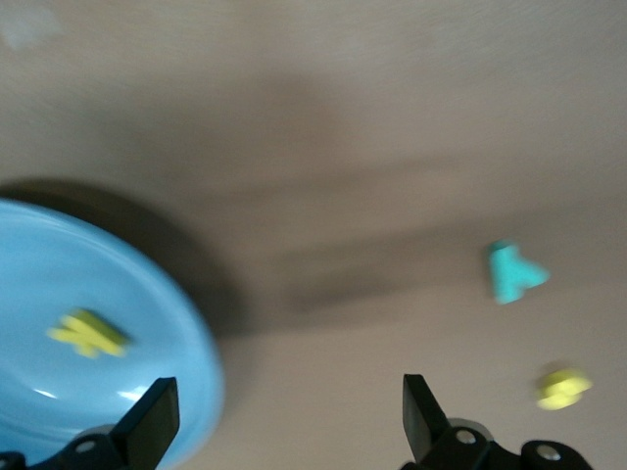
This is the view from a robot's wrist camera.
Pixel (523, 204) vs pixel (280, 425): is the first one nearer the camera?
Yes.
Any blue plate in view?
Yes.
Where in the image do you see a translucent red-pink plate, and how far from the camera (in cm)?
Not found.
